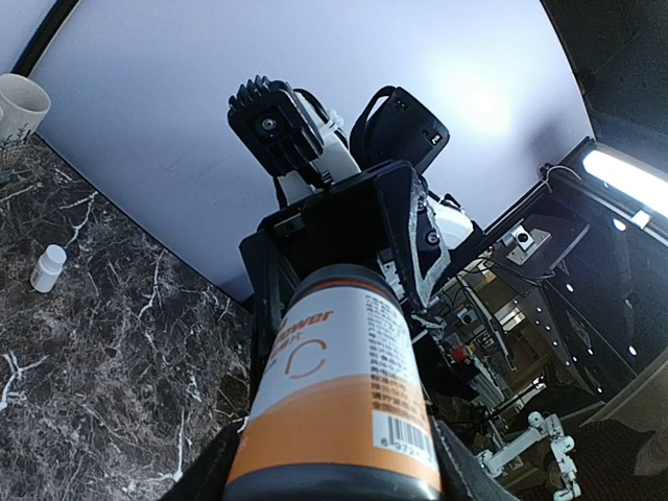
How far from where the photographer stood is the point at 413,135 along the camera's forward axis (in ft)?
0.844

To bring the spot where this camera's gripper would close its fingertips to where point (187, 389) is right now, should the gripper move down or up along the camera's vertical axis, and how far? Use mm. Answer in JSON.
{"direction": "down", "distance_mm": 142}

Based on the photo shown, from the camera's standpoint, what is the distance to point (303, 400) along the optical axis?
7.6 centimetres

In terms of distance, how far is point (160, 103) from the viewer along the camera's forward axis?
583 mm

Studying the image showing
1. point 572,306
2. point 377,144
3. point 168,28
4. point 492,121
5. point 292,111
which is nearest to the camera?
point 292,111

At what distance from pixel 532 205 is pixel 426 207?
2.442 ft

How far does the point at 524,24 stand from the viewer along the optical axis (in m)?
0.576

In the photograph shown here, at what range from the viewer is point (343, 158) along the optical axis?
0.214 meters

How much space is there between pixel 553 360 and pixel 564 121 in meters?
5.360

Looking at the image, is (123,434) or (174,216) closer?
(123,434)

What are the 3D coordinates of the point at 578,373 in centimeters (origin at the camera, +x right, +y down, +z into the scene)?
(400.3, 190.7, 445.0)

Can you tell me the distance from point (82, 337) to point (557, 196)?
96.4 centimetres

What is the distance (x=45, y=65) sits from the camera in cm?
49.3

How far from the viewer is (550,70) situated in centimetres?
63.3

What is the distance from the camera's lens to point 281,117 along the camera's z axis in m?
0.172

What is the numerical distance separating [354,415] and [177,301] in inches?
22.59

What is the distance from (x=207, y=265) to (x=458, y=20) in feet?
2.423

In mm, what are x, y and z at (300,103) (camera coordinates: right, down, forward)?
(-13, -78, 177)

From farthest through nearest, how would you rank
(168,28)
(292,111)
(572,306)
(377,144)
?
(572,306), (168,28), (377,144), (292,111)

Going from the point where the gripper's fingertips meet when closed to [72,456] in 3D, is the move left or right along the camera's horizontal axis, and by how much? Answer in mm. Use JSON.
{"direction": "left", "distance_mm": 257}

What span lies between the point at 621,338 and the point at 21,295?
5479 mm

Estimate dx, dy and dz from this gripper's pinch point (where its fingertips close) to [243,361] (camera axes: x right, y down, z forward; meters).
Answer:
(-0.149, 0.143, 0.522)

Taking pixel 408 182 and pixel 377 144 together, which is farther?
pixel 377 144

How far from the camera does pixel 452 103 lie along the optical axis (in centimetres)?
65.8

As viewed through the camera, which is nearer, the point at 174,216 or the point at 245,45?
the point at 245,45

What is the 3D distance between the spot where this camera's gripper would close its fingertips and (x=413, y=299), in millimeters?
71

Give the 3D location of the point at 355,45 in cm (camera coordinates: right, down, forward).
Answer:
(5.6, -37.9, 58.2)
